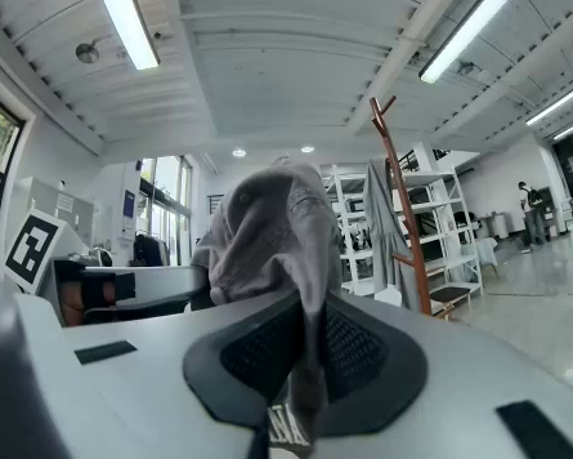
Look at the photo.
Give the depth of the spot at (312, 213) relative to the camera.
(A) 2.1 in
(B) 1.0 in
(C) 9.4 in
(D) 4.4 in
D
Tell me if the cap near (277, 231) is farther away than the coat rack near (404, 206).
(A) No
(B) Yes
A
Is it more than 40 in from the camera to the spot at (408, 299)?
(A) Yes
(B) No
B
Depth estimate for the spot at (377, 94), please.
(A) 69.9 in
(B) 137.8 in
A
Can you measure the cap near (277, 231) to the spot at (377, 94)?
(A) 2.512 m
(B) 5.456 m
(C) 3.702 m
A
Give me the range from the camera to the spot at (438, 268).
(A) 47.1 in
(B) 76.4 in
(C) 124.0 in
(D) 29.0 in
B
